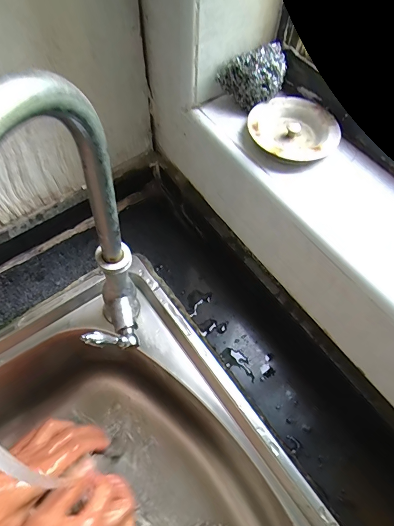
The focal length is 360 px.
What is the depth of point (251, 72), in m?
0.321
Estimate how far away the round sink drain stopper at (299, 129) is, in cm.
33.4
